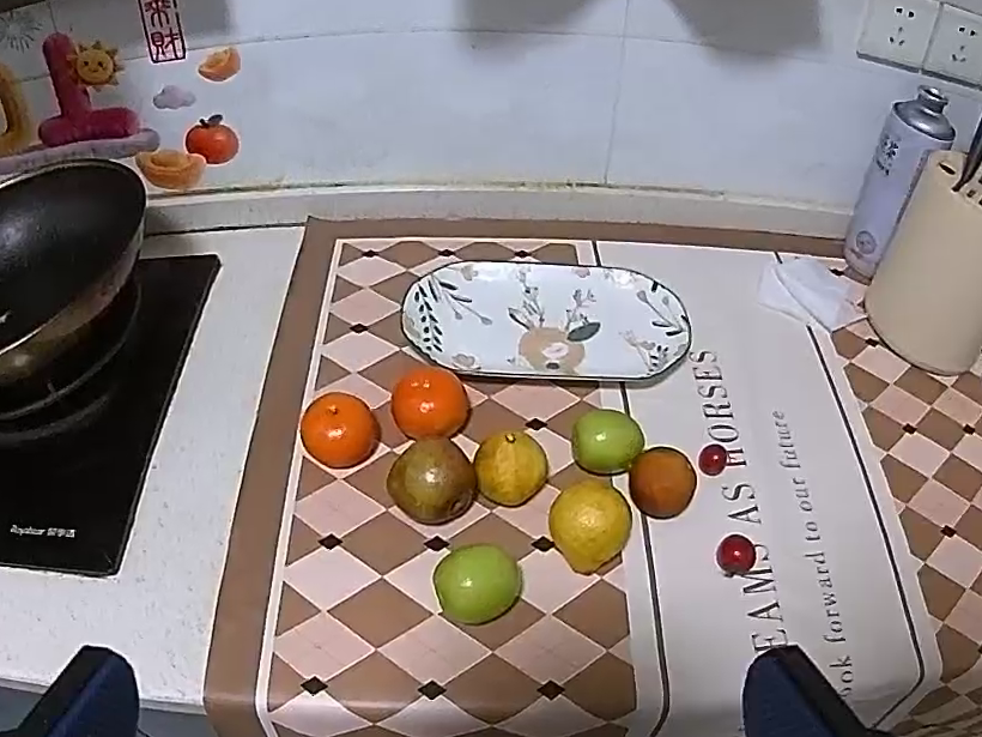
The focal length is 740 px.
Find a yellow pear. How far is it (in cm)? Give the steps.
Position in the image: (510, 467)
Edge pixels: (504, 431), (519, 506)
Size in pixels = sqrt((519 - 504)^2 + (506 - 431)^2) = 76 px
Real size ≈ 6.0 cm
Depth = focal length * real size / size in pixels = 740 * 6.0 / 76 = 58.4 cm
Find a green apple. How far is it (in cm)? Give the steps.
Position in the image: (608, 441)
Edge pixels: (570, 442), (644, 442)
Size in pixels = 644 - 570 = 74 px
Real size ≈ 6.2 cm
Depth = focal length * real size / size in pixels = 740 * 6.2 / 74 = 62.0 cm
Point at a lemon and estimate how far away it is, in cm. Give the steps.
Position in the image: (588, 523)
Edge pixels: (565, 488), (616, 557)
Size in pixels = sqrt((616 - 565)^2 + (557 - 488)^2) = 86 px
Real size ≈ 6.6 cm
Depth = focal length * real size / size in pixels = 740 * 6.6 / 86 = 56.8 cm
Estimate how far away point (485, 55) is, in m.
0.687
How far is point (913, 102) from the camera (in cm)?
63.3
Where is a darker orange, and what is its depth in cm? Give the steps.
Position in the image: (664, 481)
Edge pixels: (662, 447), (662, 520)
Size in pixels = 520 - 447 = 73 px
Real size ≈ 5.8 cm
Depth = focal length * real size / size in pixels = 740 * 5.8 / 73 = 58.8 cm
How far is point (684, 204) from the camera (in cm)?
81.1
